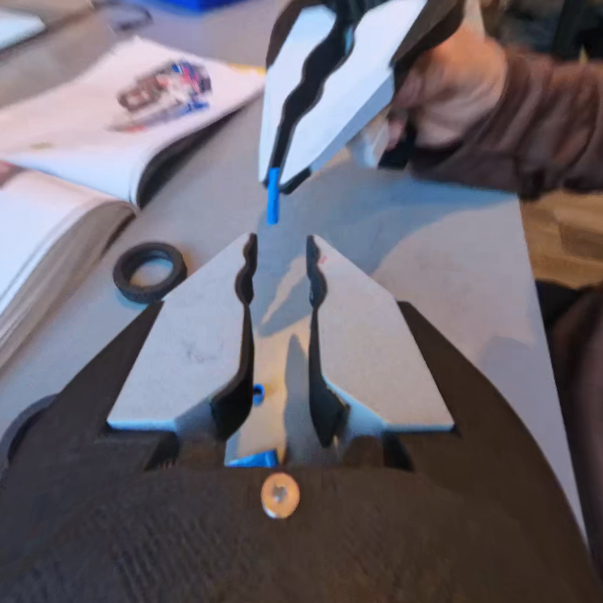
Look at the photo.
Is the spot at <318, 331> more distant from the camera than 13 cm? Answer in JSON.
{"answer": false}
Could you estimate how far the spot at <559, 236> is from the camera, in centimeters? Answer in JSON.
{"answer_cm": 120.8}
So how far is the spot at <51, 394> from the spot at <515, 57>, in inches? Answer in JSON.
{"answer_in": 13.7}
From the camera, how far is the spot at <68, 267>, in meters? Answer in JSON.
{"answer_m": 0.189}
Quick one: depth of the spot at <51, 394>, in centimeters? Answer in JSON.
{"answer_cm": 15.6}
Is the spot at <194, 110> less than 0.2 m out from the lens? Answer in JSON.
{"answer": false}
